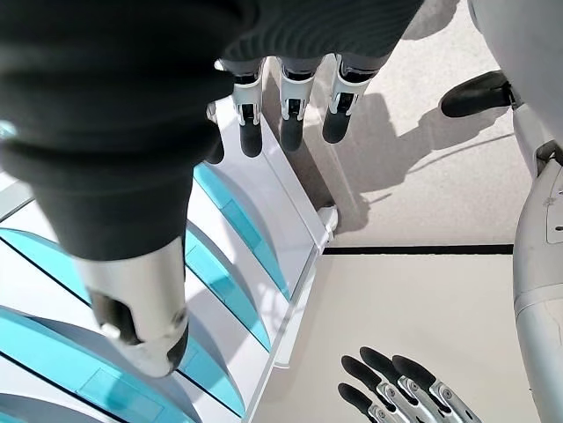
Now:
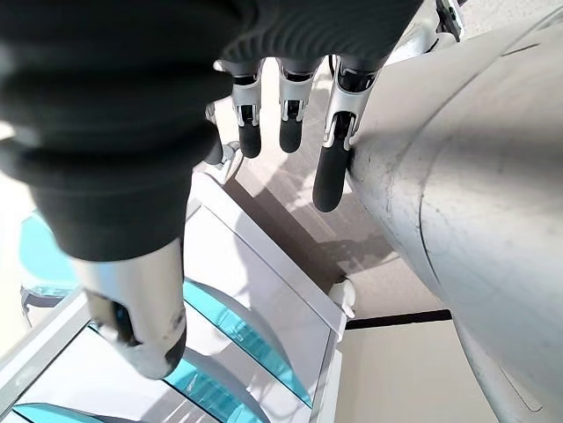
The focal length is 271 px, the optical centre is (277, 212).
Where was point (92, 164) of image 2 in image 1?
on the gripper
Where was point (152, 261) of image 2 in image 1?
on the gripper
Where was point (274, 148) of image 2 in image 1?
hidden
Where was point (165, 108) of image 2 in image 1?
on the gripper
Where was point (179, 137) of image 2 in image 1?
on the gripper
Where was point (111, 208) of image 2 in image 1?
on the gripper
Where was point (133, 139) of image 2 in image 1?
on the gripper
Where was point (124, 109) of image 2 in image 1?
on the gripper
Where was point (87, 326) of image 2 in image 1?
hidden
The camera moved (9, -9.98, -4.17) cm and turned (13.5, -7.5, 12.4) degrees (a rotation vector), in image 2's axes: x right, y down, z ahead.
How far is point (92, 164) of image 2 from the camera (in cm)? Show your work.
In image 1: it moves with the camera, so can't triangulate
Depth ≈ 4.7 cm
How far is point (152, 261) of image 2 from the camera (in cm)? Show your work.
In image 1: it moves with the camera, so can't triangulate
Depth ≈ 6.4 cm
